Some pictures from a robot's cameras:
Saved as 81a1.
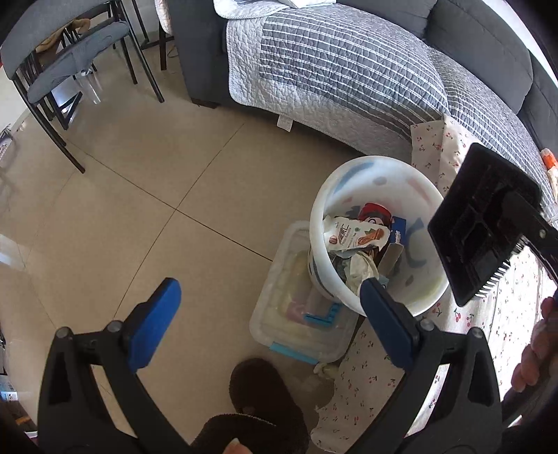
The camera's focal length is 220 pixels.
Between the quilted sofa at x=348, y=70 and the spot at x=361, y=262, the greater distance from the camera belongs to the quilted sofa at x=348, y=70.
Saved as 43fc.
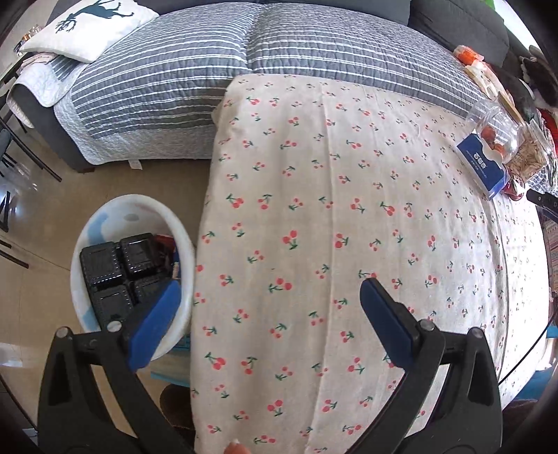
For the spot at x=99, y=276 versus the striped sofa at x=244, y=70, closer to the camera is the spot at x=99, y=276.
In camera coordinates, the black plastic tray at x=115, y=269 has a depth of 19.6 cm.
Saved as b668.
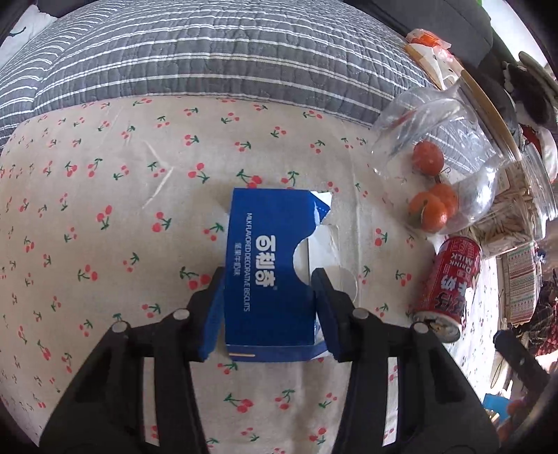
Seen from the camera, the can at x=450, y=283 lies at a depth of 11.0 cm.
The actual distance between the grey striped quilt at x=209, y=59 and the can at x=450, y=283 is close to 27.3 cm.
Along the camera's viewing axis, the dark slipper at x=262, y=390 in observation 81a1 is 30.7 cm out.
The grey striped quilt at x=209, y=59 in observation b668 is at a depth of 15.3 cm.
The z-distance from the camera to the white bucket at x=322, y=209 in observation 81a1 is 20.7 cm.
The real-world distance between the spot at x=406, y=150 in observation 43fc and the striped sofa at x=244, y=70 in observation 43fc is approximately 28.3 cm.
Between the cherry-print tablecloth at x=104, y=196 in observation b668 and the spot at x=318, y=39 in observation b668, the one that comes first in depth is the cherry-print tablecloth at x=104, y=196 in observation b668.
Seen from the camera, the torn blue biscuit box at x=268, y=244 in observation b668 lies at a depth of 11.0 cm.
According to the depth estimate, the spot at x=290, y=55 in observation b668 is 15.7 cm from the camera.
